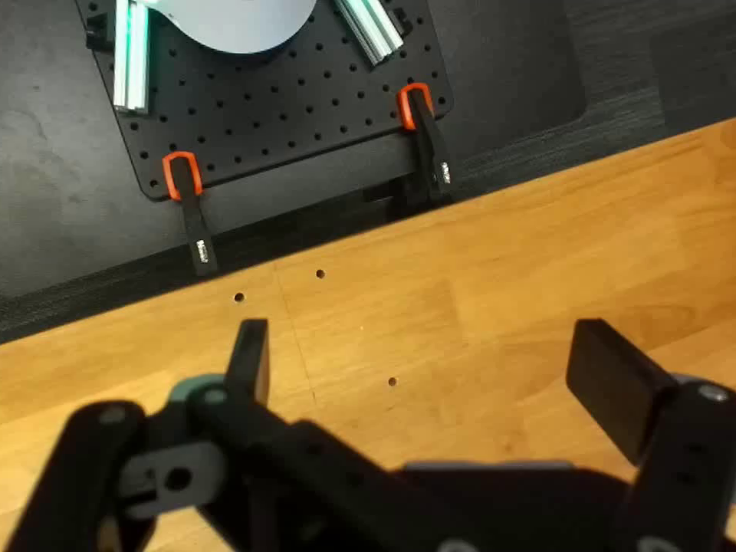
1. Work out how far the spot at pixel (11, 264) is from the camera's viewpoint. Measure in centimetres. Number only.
47.2
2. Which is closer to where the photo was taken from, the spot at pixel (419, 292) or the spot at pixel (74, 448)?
spot at pixel (74, 448)
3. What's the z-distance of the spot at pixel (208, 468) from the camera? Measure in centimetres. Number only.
11.0
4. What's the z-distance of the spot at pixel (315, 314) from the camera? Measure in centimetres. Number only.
54.3
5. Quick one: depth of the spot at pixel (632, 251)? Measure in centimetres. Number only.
63.2
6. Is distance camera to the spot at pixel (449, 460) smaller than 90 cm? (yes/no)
Yes.
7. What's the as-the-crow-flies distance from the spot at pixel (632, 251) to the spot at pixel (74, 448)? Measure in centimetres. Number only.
63.6
